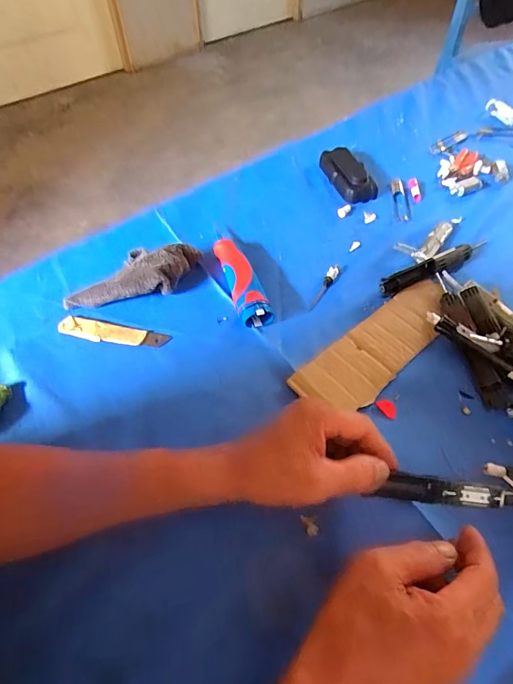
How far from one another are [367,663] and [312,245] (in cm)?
42.0

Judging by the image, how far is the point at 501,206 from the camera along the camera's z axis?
1.840 feet

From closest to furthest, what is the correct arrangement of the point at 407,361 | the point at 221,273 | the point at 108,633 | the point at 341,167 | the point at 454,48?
the point at 108,633 < the point at 407,361 < the point at 221,273 < the point at 341,167 < the point at 454,48

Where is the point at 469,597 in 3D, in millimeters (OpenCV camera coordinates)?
(128, 153, 239)

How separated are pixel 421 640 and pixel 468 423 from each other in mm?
212

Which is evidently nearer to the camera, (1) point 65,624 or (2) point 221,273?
(1) point 65,624

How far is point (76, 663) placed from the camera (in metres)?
0.287

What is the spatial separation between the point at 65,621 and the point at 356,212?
539 mm

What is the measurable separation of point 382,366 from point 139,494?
25.4 centimetres

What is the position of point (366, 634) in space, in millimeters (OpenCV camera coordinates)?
(65, 172, 236)

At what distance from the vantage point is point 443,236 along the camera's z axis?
1.670 ft

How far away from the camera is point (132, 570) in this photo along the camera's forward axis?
312mm

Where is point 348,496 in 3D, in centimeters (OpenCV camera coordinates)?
(7.7, 13.0, 34.2)

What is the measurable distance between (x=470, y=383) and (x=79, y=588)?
14.99 inches

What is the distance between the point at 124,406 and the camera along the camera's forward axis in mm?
408

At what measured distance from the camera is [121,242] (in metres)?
0.538

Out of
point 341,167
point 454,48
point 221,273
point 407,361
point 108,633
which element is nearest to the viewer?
point 108,633

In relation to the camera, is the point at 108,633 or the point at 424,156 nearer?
the point at 108,633

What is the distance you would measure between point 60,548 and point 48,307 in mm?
262

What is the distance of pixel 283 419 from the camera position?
1.003 feet

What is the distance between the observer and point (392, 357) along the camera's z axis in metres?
0.424

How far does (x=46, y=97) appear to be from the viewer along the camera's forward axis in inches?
88.18

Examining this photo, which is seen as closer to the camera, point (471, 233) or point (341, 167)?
point (471, 233)
